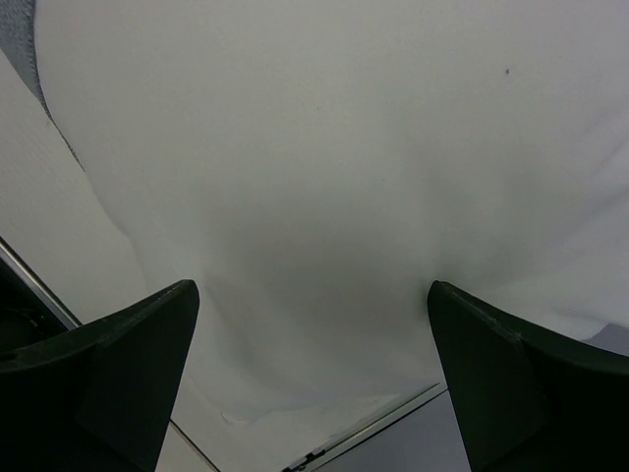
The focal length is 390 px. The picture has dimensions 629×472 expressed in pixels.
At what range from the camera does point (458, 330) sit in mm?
119

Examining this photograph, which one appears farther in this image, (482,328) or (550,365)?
(482,328)

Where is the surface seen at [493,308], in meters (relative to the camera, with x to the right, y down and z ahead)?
(0.051, 0.021, 0.111)

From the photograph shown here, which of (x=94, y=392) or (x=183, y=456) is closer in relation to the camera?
(x=94, y=392)

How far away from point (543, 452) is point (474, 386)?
0.03 metres

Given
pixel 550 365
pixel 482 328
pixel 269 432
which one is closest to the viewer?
pixel 550 365

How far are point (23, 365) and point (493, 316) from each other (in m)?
0.11

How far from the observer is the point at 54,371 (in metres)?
0.07

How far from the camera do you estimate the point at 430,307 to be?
0.15 meters

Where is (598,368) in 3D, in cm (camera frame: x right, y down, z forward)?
(4.7, 2.2, 6.5)

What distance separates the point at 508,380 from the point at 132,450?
0.308ft

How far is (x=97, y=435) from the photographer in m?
0.08

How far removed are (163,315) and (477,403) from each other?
93 millimetres

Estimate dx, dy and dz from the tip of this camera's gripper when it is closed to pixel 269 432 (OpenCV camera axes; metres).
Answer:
(-0.043, 0.170, 0.224)

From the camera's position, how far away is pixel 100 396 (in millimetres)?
84

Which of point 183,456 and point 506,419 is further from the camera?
point 183,456

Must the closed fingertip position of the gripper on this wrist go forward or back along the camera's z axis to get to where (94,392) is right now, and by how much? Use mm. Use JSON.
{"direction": "back", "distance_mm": 68}

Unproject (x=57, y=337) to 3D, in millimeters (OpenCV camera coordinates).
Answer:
(-62, 25, 92)

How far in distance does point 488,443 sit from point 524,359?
0.105 feet

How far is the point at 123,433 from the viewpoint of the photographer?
9.4 cm

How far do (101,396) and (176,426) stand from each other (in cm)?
32.1

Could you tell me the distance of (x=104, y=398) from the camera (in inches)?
3.36

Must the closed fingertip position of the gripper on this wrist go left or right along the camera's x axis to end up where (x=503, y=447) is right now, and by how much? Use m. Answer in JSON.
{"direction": "right", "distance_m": 0.044}

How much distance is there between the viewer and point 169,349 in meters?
0.12

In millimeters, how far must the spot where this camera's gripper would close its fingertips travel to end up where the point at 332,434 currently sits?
283

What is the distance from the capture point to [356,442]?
0.38 metres

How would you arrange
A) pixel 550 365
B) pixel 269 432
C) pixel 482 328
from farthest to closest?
pixel 269 432 → pixel 482 328 → pixel 550 365
